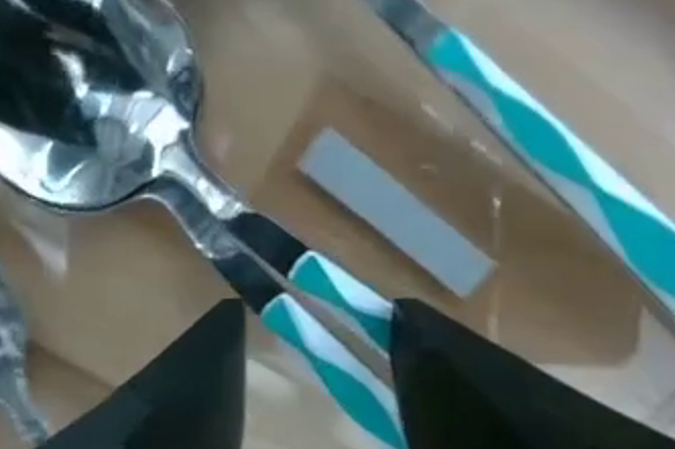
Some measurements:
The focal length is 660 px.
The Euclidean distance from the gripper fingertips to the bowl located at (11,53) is 0.068 metres.
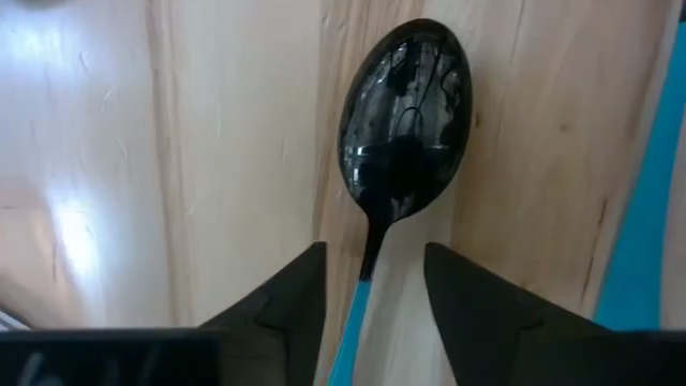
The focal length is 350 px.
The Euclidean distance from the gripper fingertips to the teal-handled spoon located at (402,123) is 0.045 metres.
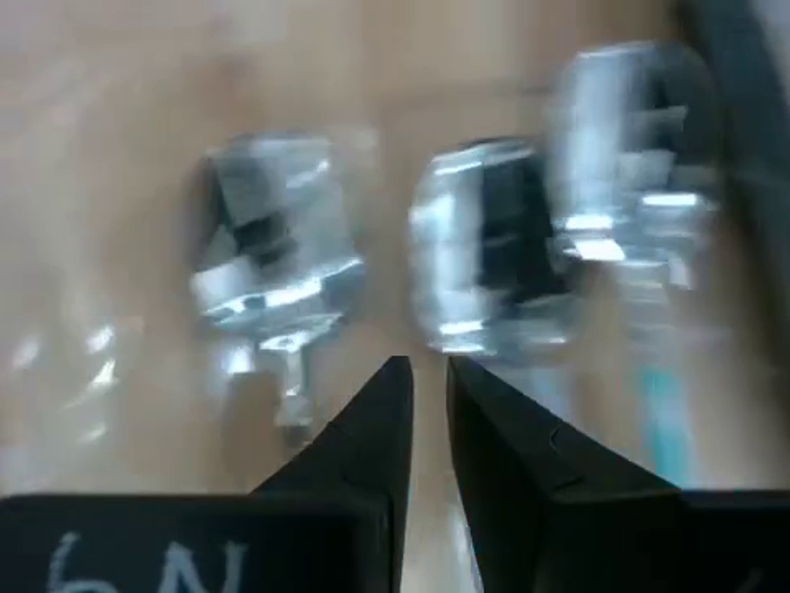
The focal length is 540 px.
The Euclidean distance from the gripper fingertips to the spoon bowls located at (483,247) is 0.039 metres.
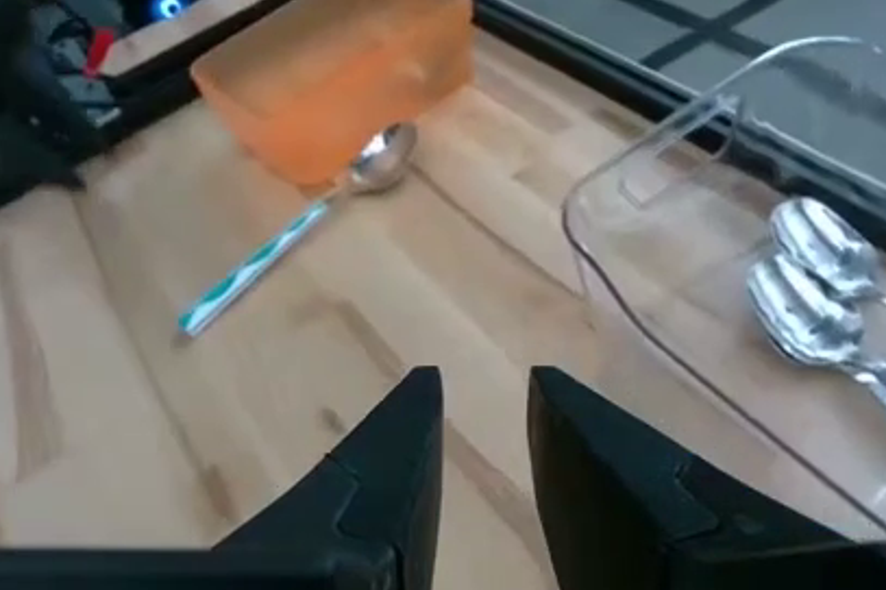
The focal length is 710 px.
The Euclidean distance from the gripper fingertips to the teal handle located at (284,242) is 0.371 metres.
